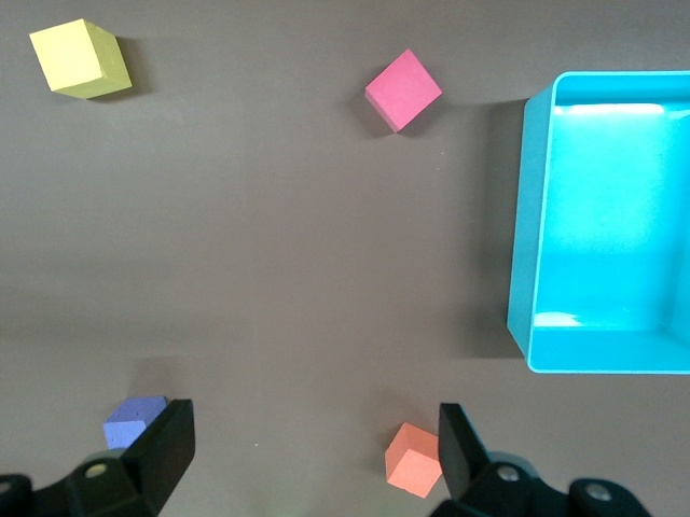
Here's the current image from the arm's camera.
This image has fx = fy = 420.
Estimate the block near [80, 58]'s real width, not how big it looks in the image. The block near [80, 58] measures 3.4 inches across.
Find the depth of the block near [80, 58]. As far as I can tell, the block near [80, 58] is 17.7 inches from the camera.
